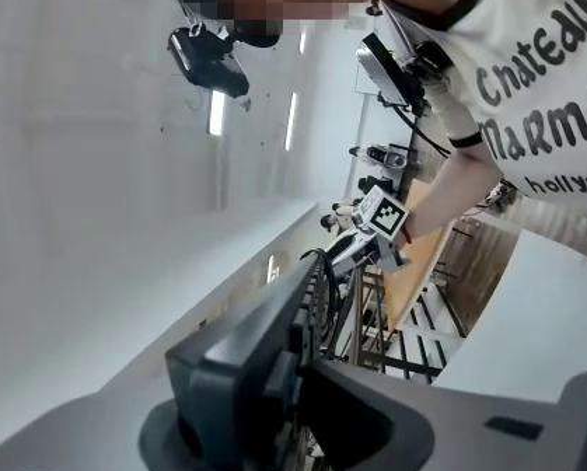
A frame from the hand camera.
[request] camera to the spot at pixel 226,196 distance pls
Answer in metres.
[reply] roughly 3.136 metres
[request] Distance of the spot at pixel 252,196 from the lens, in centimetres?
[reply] roughly 389.2 centimetres
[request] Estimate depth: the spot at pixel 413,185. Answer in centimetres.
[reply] roughly 165.5 centimetres
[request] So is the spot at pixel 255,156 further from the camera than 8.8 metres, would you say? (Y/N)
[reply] N
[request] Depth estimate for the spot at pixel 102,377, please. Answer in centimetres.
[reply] roughly 63.5 centimetres
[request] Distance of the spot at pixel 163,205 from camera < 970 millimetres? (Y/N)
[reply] N
